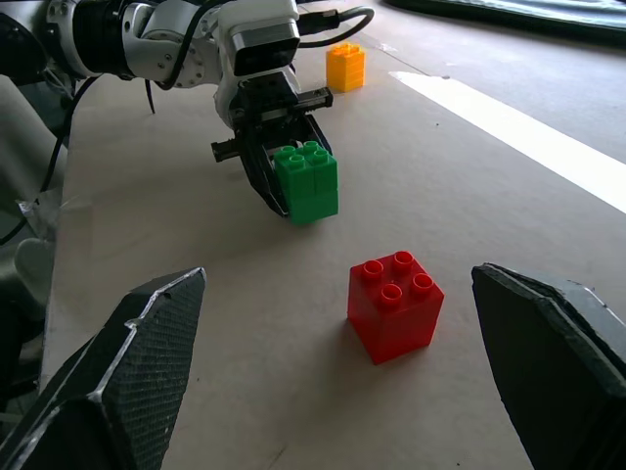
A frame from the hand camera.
1. From this vantage point, how far off is the green cube at (306, 180)? (in cm) Reply in plain English.
The distance between the camera and the green cube at (306, 180) comes out to 22.8 centimeters.
2. Now find how far the surface at (341, 445) is from the yellow cube at (345, 66). (in cm) Reply in plain English.
The 3D distance between the yellow cube at (345, 66) and the surface at (341, 445) comes to 35.3 centimeters.
3. Find the depth of the red cube at (394, 303). (in cm) Reply in plain English.
The red cube at (394, 303) appears at a camera distance of 15.9 centimeters.
4. Estimate how far from the lens the yellow cube at (345, 66) is. (in cm) Reply in plain English.
Along the camera's viewing axis, the yellow cube at (345, 66) is 39.5 centimeters out.
5. From the camera's point of view, is the surface at (593, 104) or the surface at (222, 373) farther away? Reply in plain English.
Of the surface at (222, 373) and the surface at (593, 104), the more remote from the camera is the surface at (593, 104).
6. Please report how much more distance separates the camera from the surface at (394, 222) than from the surface at (341, 445). (in cm) Reply in plain English.
The difference in camera distance, the surface at (394, 222) minus the surface at (341, 445), is 9.8 centimeters.
7. Give the depth of the surface at (540, 238) relative to the camera. (in cm) Reply in plain English.
The surface at (540, 238) appears at a camera distance of 23.2 centimeters.
